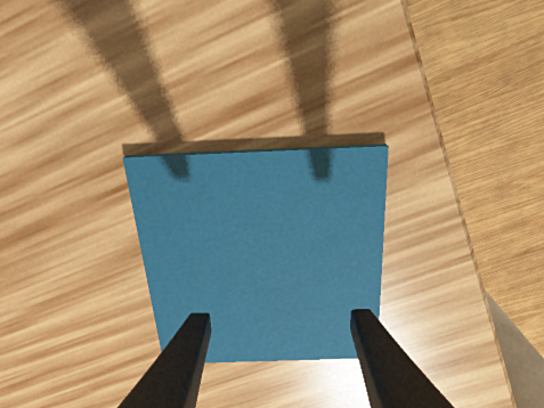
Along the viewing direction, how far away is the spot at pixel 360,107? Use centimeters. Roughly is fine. Around 12 cm.
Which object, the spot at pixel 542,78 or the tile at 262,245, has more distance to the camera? The spot at pixel 542,78.
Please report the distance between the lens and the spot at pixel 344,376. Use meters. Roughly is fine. The spot at pixel 344,376 sits about 0.17 m away.
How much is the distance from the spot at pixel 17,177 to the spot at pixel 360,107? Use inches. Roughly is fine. 5 in or so.
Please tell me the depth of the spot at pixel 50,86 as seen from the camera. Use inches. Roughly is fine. Roughly 5 in from the viewpoint.
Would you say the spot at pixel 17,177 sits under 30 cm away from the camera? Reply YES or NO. YES.
